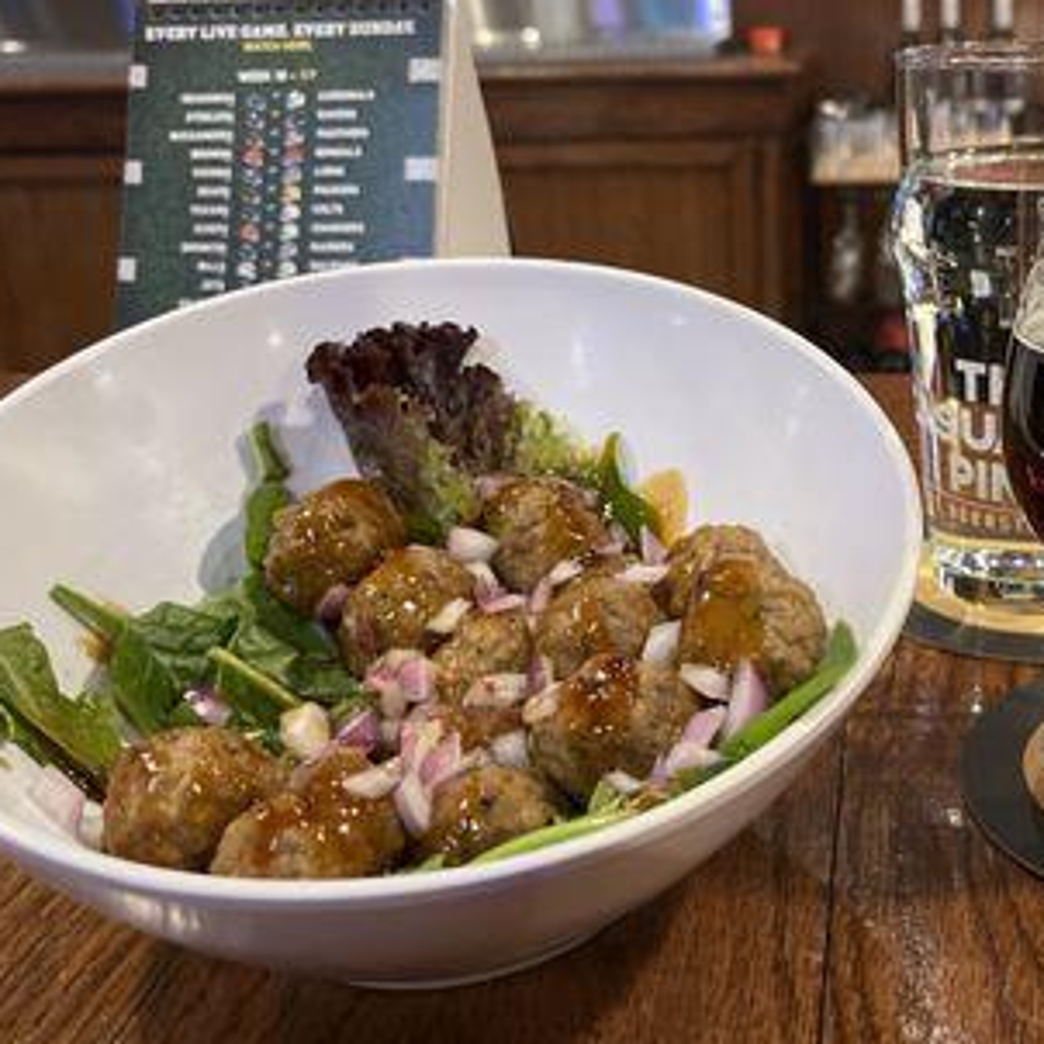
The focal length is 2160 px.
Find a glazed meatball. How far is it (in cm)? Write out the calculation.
Position in the image: (312, 827)
Opposite edges: (216, 852), (392, 810)
Apparent size = √((392 − 216)² + (852 − 810)²) = 181 px
True size ≈ 3.4 cm
Depth = focal length × true size ÷ apparent size = 2160 × 3.4 ÷ 181 = 40.6 cm
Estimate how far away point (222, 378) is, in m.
0.54
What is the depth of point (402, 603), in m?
0.48
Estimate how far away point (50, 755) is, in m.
0.43
